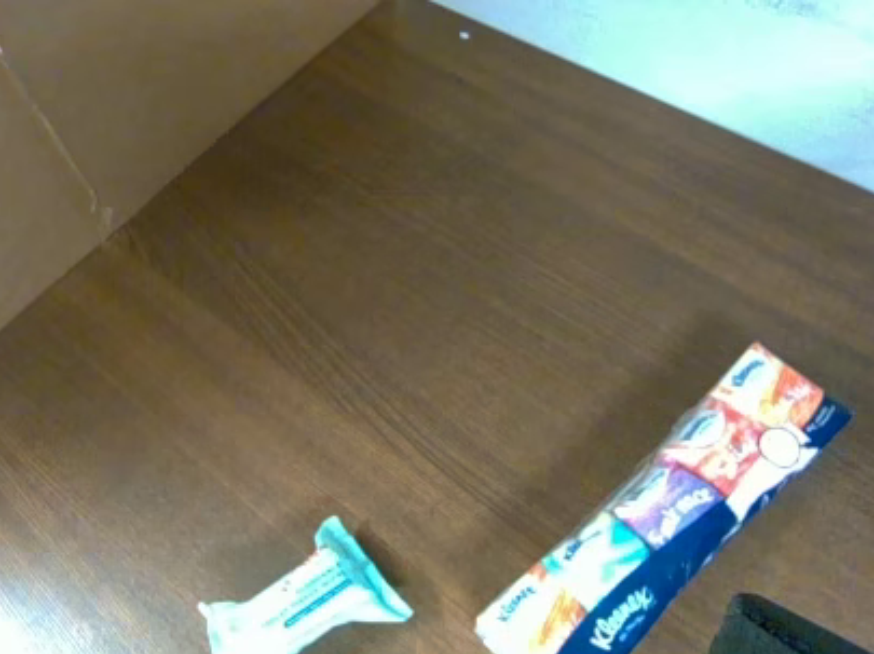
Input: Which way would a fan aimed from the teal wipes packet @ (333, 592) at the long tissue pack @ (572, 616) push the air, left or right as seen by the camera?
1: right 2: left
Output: 1
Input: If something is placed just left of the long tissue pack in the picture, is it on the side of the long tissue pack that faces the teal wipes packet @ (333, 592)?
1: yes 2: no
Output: 1
